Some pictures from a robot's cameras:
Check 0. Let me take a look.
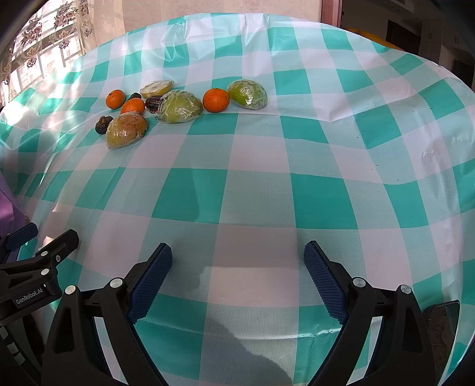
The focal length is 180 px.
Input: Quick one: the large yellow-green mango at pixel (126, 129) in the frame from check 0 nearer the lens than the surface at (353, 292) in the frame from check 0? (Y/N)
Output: N.
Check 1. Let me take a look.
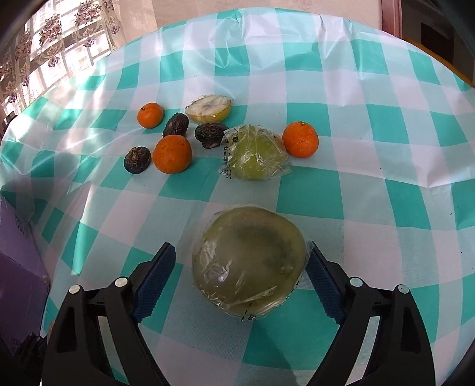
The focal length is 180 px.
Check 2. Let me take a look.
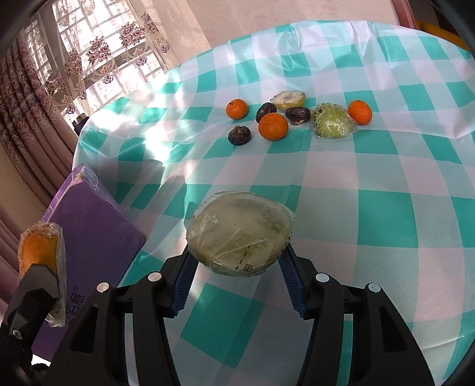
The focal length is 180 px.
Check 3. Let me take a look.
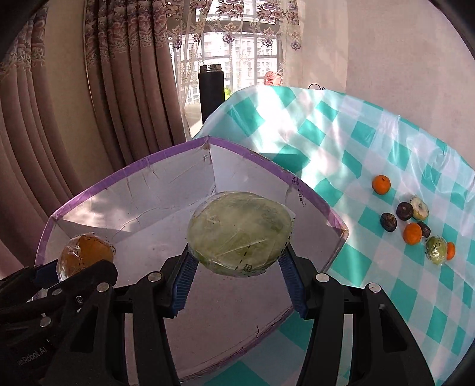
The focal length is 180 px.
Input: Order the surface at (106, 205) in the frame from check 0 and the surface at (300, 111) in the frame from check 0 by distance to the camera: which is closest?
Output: surface at (106, 205) in the frame from check 0
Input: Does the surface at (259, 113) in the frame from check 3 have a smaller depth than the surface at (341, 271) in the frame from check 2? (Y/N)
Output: N.
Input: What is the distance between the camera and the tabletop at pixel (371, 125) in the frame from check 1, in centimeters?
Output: 17.3
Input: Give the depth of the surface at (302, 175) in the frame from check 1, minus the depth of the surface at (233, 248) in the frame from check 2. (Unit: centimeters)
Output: 7.5
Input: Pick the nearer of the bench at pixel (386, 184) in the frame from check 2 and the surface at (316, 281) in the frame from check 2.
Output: surface at (316, 281) in the frame from check 2
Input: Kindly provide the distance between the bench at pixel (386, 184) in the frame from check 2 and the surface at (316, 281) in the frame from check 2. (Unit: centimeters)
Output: 13.3
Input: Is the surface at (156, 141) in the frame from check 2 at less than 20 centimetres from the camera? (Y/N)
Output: N.
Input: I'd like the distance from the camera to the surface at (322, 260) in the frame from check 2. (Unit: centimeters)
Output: 12.0
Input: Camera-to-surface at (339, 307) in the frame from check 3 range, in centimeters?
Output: 5.3
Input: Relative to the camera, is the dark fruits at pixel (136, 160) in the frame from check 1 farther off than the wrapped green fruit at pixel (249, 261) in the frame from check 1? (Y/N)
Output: Y.
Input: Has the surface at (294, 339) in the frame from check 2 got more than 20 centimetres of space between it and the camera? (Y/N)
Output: N.
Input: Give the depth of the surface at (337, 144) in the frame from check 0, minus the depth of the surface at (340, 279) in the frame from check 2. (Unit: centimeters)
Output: 9.0
